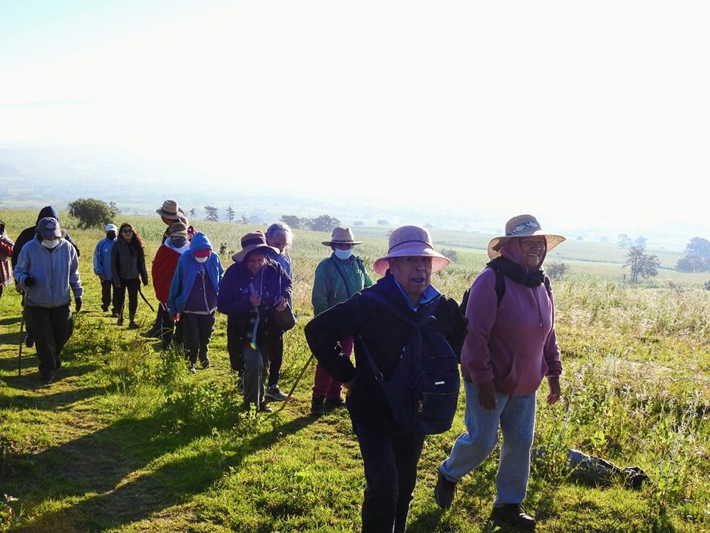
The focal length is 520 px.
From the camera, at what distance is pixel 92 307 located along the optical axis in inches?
500

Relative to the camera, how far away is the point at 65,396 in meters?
6.71

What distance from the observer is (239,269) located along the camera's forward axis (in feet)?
18.7

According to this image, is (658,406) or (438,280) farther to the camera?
(438,280)

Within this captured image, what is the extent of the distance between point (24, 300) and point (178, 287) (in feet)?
6.34

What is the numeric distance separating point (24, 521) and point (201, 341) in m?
4.22

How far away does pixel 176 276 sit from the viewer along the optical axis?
7.45 meters

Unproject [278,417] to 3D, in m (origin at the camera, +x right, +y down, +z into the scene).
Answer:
(-0.94, 1.86, 6.34)

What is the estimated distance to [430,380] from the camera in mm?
3027

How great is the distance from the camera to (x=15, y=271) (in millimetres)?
6785

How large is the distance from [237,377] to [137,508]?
3.03m

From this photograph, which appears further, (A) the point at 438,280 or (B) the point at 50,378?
(A) the point at 438,280

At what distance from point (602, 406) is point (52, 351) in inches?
289

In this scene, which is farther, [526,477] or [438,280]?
[438,280]

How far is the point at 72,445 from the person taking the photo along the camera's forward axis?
5.39 m

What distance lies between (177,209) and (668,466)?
820 cm

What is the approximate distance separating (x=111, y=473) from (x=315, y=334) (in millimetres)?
3069

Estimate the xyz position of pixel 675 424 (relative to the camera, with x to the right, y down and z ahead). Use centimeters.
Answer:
(382, 188, 616)

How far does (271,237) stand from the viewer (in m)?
6.87

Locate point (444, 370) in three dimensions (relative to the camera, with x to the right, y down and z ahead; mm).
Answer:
(531, 614, 3051)

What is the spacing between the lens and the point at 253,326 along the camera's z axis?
18.8 feet

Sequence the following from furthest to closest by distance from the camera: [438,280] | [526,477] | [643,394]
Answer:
[438,280], [643,394], [526,477]

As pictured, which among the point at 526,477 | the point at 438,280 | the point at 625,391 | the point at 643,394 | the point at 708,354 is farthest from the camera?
the point at 438,280
